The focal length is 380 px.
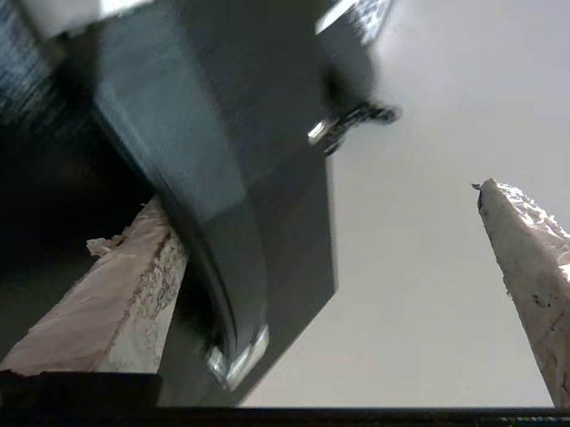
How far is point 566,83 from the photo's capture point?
30.2 cm

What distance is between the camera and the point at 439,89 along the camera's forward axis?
1.191 ft

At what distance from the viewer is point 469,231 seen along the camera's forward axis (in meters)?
0.331

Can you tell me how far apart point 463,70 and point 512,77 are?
0.144 ft

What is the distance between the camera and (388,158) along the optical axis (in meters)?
0.384

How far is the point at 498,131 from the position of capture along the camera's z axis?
0.327 metres

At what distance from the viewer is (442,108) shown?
35.9cm

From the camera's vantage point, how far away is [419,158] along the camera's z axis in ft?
1.198

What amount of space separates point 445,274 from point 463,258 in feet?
0.070

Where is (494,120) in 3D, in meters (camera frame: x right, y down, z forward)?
(0.187, -0.083, 0.330)

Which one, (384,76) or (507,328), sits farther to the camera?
(384,76)

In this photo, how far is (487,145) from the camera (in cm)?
33.1

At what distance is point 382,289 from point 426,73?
21.8 centimetres

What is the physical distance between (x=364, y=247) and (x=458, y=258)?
90 millimetres

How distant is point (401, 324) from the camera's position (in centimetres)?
35.4

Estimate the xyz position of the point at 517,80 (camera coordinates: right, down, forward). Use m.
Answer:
(0.204, -0.117, 0.324)

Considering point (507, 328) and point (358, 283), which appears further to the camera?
point (358, 283)

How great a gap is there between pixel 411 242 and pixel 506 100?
0.152 m

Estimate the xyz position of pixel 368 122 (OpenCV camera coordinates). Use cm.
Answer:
(8.8, -9.6, 40.2)

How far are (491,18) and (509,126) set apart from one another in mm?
107
